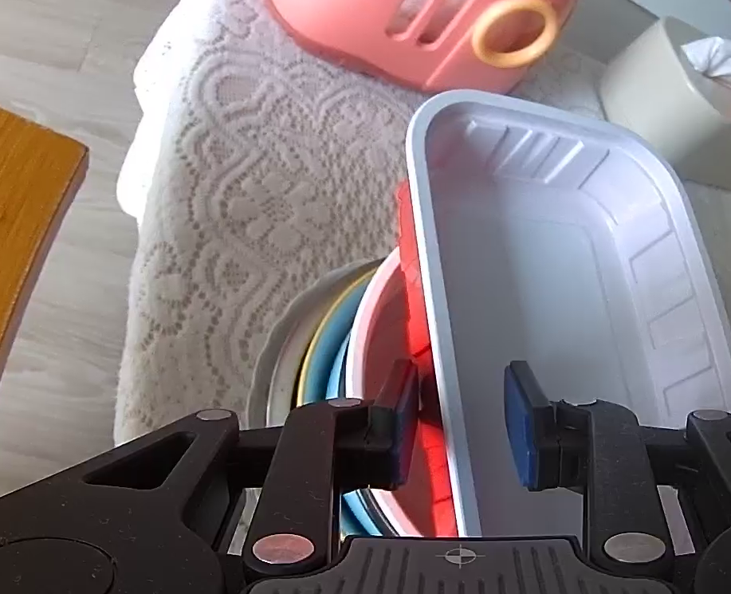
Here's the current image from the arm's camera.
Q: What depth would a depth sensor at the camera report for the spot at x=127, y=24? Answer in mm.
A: 807
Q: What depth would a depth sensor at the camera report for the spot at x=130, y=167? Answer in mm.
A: 487
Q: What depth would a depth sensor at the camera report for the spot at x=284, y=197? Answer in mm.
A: 333
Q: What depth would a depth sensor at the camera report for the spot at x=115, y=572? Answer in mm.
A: 59
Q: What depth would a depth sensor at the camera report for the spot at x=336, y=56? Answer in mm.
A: 370
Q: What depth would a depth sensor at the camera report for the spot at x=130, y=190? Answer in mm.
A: 490
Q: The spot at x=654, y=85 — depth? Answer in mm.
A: 444
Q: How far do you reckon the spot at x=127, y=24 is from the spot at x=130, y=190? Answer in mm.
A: 482
